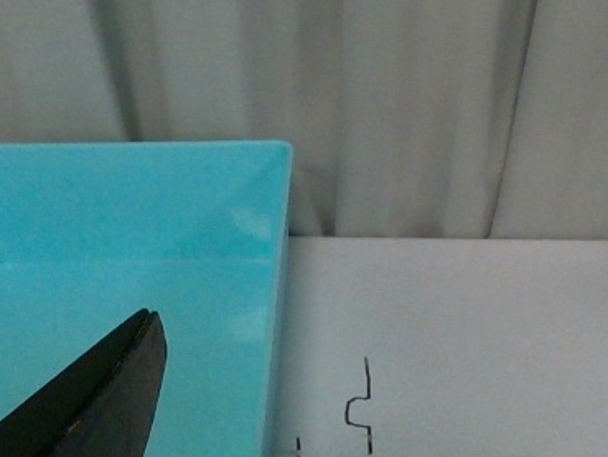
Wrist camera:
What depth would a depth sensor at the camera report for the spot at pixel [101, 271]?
20.4 in.
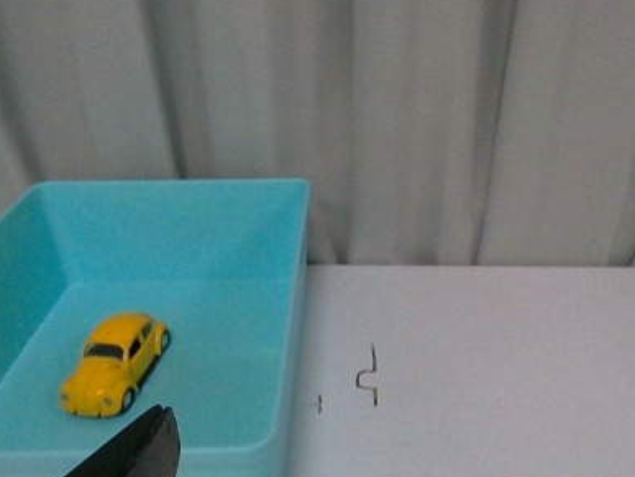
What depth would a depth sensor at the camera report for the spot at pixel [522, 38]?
19.3 in.
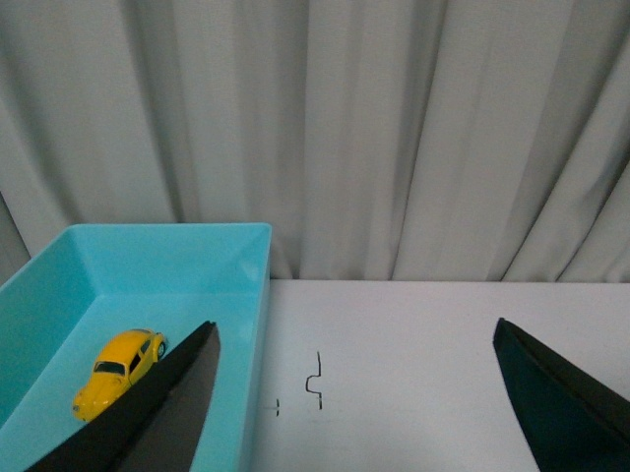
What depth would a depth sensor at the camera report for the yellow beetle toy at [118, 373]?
14.1 in.
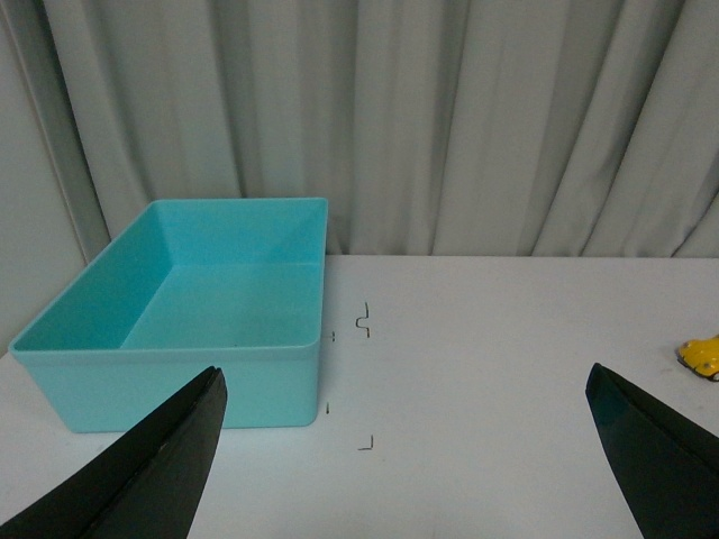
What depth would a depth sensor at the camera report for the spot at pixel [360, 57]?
20.5 in.
